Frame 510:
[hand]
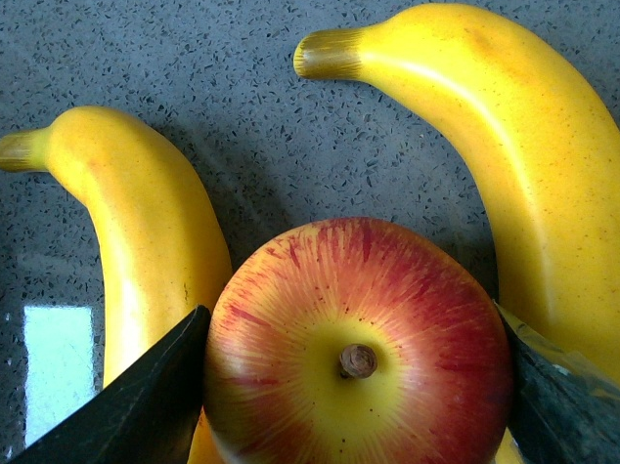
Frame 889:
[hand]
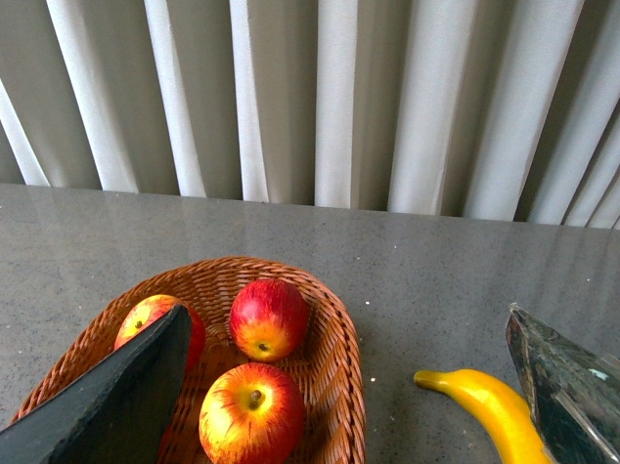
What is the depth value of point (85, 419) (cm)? Estimated at 6.1 cm.
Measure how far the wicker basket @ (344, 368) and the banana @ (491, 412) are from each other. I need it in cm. It's about 13.4 cm.
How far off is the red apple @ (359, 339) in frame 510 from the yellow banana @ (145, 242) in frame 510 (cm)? Estimated: 6.8 cm.
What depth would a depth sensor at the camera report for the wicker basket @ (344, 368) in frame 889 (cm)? Roughly 29.5 cm from the viewpoint.
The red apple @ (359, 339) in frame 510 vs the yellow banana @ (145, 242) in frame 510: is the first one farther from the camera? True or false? False
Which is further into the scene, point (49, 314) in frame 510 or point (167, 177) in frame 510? Point (49, 314) in frame 510 is farther.
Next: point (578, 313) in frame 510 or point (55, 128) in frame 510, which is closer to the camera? Point (578, 313) in frame 510 is nearer the lens.
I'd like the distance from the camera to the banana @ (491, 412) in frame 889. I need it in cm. That's 31.9 cm.
